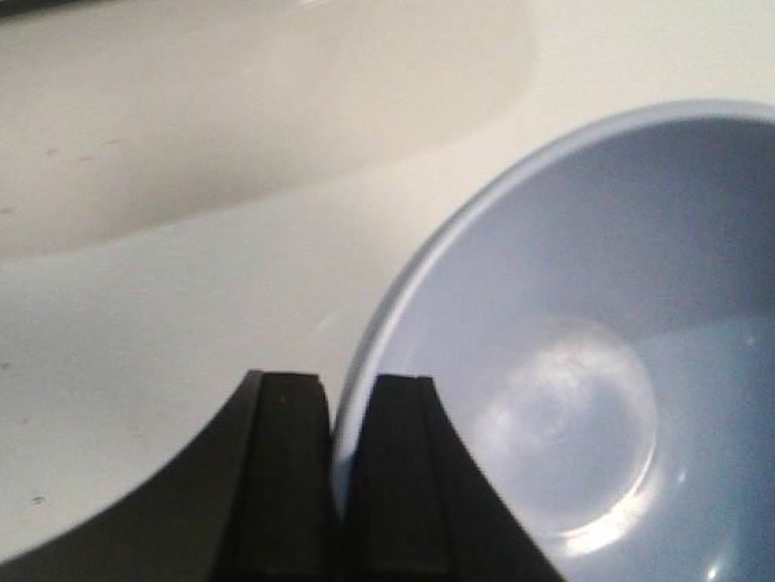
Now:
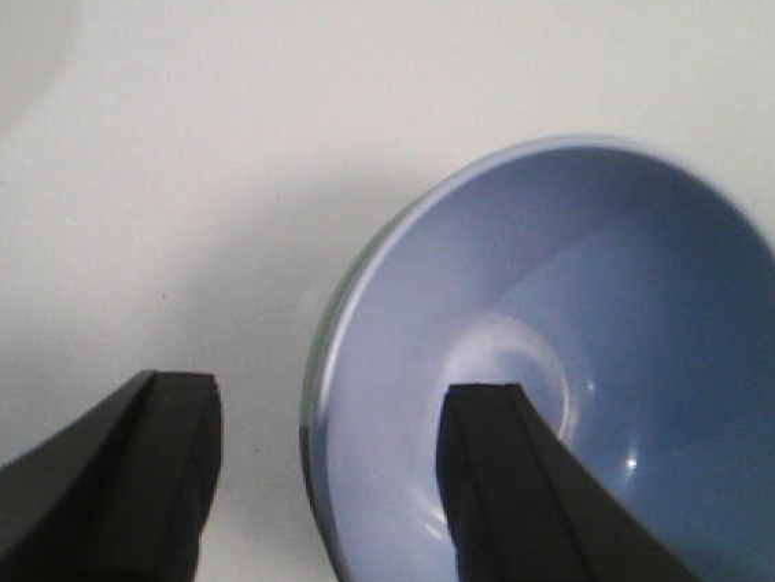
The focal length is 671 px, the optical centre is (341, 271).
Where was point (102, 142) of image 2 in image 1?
[491, 159]
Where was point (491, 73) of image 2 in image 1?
out of view
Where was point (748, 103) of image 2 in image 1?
out of view
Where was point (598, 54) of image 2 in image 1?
out of view
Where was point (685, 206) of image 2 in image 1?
out of view
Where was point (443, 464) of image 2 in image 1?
on the gripper
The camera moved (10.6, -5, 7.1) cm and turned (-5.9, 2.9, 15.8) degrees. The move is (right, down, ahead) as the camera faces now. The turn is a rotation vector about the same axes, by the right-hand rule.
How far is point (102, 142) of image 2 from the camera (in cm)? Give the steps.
Match in image 1: (491, 159)
Lens distortion: small
Corrected for the turn = (491, 159) rotated by (5.9, -2.9, -15.8) degrees = (413, 56)
Shift in x = 413 − 102 = 311 px
Pixels from centre = 413 − 341 = 72 px
Depth = (focal length × move right − pixels from centre × move ahead) / shift = (671 × 10.6 − 72 × 7.1) / 311 = (7112.6 − 511.2) / 311 = 6601.4 / 311 = 21.2 cm
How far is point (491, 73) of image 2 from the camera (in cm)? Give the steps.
Match in image 1: out of view, so can't triangulate
Estimated depth ≈ 22.9 cm
